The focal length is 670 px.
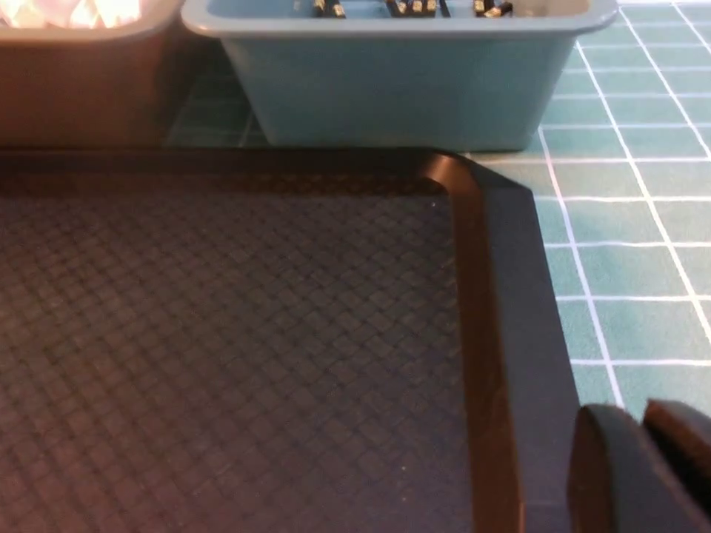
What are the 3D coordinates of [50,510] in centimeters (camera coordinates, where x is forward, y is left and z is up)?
(24.6, 10.9, -8.8)

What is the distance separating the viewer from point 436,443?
0.840 ft

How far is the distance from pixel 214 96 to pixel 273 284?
20.6 cm

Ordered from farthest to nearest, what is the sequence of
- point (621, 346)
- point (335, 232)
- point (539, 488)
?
1. point (335, 232)
2. point (621, 346)
3. point (539, 488)

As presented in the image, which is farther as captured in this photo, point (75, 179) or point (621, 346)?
point (75, 179)

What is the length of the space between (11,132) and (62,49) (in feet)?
0.280

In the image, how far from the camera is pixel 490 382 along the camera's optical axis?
256 millimetres

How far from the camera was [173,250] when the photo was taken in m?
0.353

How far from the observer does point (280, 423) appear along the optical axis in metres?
0.268

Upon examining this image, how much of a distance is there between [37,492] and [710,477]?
24.0 cm

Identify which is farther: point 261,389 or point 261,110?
point 261,110

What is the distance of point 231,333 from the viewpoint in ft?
1.006

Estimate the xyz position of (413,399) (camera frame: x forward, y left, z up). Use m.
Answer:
(0.272, -0.024, -0.054)

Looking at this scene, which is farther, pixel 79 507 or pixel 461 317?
pixel 461 317

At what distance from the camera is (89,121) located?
0.401m

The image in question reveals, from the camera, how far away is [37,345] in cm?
30.8

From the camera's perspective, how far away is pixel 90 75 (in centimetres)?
37.1

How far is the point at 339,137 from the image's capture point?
1.343ft

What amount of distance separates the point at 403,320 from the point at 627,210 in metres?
0.150

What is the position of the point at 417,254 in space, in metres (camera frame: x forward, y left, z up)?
(0.341, -0.031, 0.006)

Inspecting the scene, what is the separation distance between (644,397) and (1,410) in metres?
0.263

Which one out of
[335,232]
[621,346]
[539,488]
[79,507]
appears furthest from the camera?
[335,232]

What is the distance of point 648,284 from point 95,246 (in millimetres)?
280
